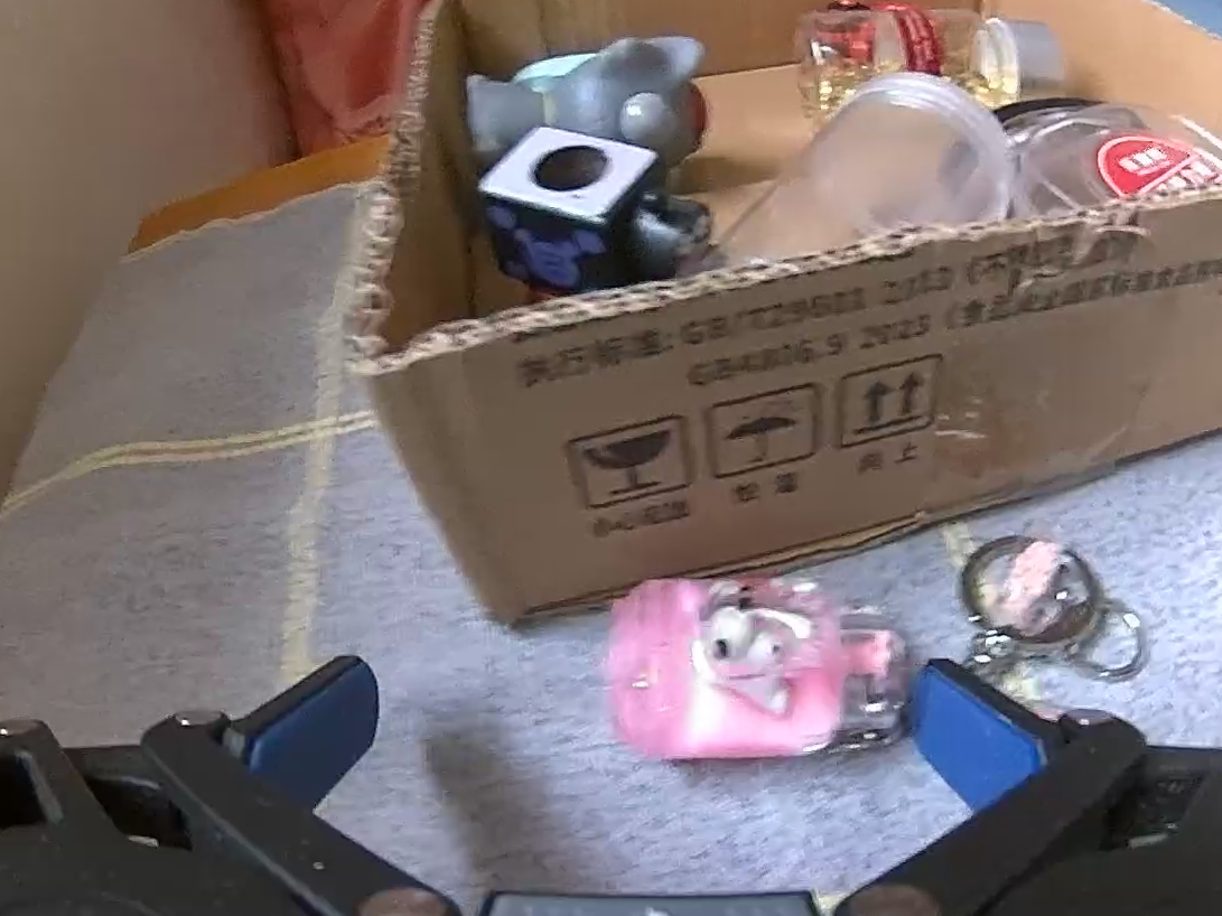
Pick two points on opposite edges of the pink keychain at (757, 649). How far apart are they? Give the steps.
True span ≈ 3.1 cm
Opposite edges: (757, 578), (759, 756)
Apparent span = √((759 − 757)² + (756 − 578)²) = 178 px
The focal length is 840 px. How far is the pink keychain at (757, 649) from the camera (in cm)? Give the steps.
Distance = focal length × true span ÷ apparent span = 840 × 3.1 ÷ 178 = 14.6 cm
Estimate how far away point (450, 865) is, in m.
0.144
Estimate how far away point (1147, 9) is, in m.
0.221
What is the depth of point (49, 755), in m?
0.073
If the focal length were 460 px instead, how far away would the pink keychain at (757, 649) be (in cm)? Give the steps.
Distance = focal length × true span ÷ apparent span = 460 × 3.1 ÷ 178 = 8.0 cm
